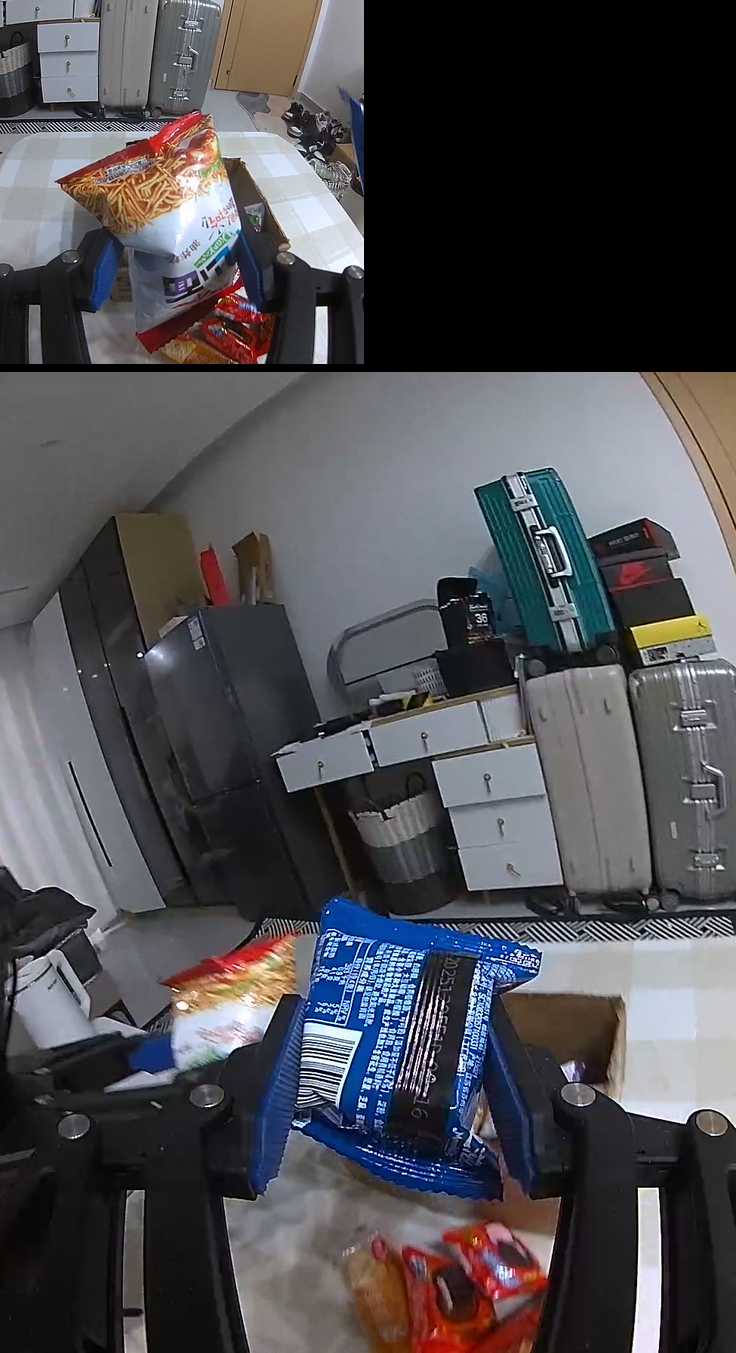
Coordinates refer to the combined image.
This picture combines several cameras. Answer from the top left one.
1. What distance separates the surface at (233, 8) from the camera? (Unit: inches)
64.8
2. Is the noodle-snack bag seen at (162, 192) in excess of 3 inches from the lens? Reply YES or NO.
YES
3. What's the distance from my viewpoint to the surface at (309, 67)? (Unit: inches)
87.8
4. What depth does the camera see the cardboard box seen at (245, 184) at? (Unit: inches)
14.1
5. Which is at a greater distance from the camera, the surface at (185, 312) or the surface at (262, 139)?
surface at (262, 139)
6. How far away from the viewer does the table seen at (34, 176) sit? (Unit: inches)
16.1
